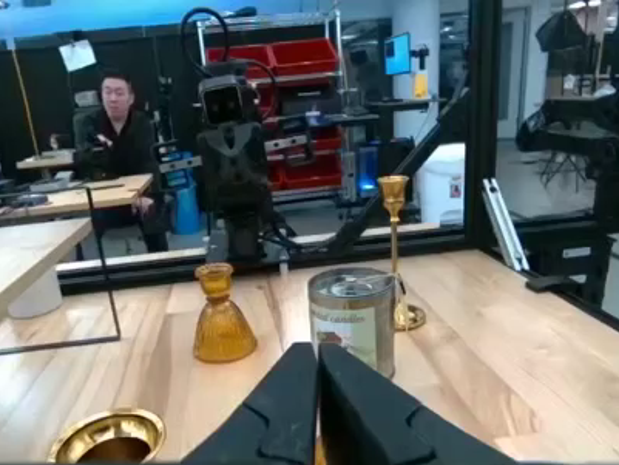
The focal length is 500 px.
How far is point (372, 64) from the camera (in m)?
4.23
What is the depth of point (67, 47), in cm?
431.5
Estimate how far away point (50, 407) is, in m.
0.47
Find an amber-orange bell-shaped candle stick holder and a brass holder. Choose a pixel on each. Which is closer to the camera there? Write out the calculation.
Amber-orange bell-shaped candle stick holder: at (224, 334), depth ~ 51.1 cm
Brass holder: at (409, 315), depth ~ 56.3 cm
Depths: 51.1 < 56.3
Closer: amber-orange bell-shaped candle stick holder
